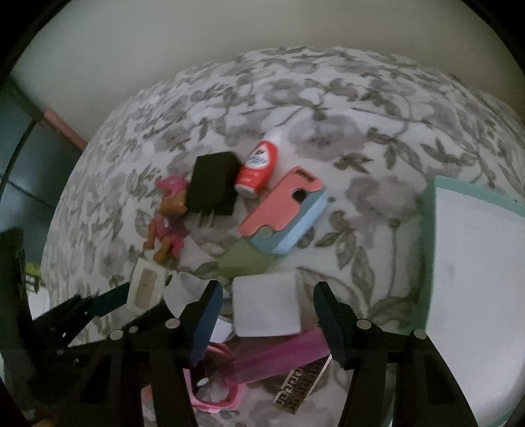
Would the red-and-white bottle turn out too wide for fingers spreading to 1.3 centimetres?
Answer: Yes.
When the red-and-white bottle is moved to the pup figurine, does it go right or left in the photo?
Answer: Left.
